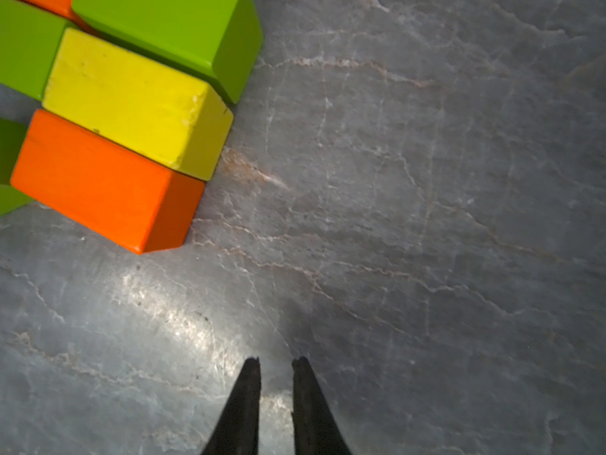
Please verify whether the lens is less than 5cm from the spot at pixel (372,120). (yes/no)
No.
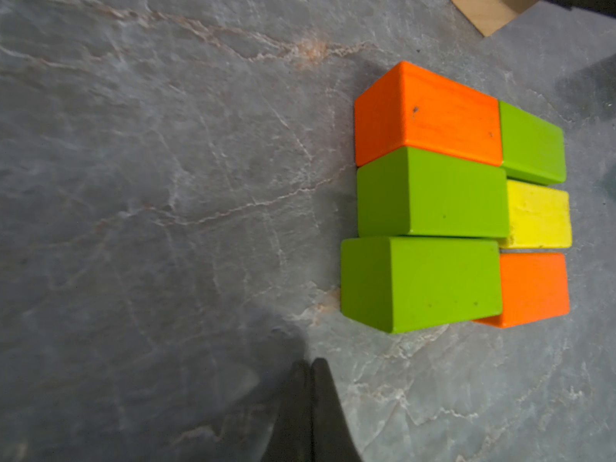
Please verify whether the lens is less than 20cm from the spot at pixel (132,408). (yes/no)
Yes.
